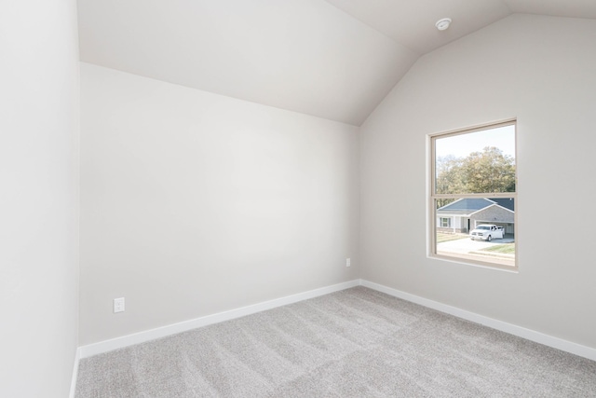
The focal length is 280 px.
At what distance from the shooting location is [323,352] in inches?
93.7

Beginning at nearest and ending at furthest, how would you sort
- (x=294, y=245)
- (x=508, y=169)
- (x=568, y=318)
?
(x=568, y=318) → (x=508, y=169) → (x=294, y=245)

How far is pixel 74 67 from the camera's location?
197 cm

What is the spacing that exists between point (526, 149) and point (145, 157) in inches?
138

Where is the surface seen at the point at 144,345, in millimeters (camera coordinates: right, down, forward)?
(-1340, 1279, 2473)

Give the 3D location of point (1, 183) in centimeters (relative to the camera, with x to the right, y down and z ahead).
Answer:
(-55, -3, 52)

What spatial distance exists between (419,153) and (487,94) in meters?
0.90

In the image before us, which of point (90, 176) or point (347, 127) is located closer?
point (90, 176)

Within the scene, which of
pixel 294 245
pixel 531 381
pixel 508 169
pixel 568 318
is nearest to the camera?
pixel 531 381

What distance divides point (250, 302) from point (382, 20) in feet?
10.7

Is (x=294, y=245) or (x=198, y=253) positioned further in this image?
(x=294, y=245)

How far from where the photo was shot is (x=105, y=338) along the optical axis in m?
2.37

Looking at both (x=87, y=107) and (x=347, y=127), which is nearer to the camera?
(x=87, y=107)

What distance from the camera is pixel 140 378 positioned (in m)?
2.03

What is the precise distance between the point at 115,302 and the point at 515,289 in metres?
3.65

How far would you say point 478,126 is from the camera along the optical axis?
120 inches

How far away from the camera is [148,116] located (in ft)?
8.44

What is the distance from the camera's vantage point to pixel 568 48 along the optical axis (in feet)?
7.88

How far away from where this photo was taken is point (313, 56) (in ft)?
9.74

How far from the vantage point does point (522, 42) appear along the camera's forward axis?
2666mm

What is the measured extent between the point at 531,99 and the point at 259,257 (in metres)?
3.13

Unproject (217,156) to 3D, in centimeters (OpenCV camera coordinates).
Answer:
(-85, -45, 296)

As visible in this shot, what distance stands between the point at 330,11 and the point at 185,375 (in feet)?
10.7
